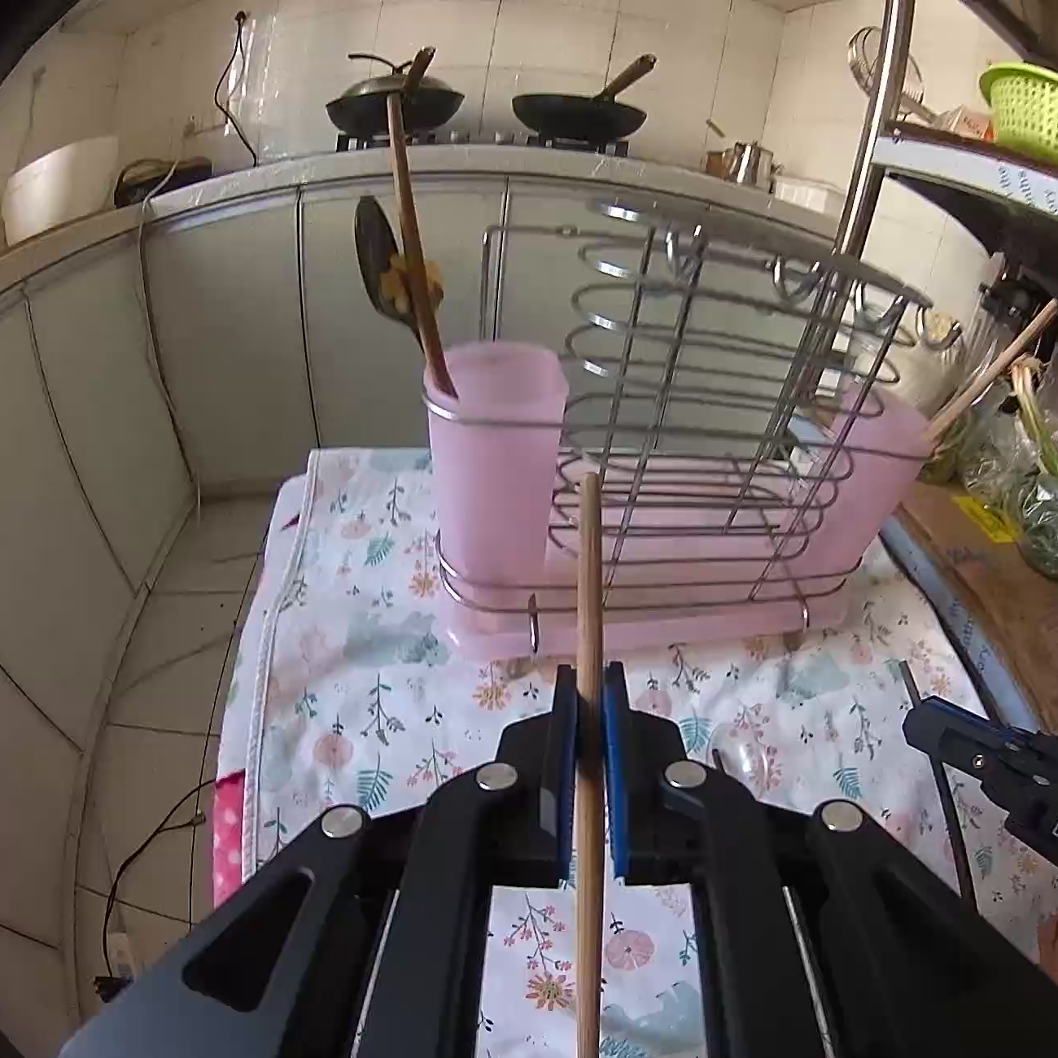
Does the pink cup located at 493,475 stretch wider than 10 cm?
no
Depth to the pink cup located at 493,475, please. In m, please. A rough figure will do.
0.21 m
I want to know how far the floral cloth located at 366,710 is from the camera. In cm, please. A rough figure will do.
25 cm
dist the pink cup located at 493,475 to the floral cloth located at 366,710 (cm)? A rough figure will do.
15 cm
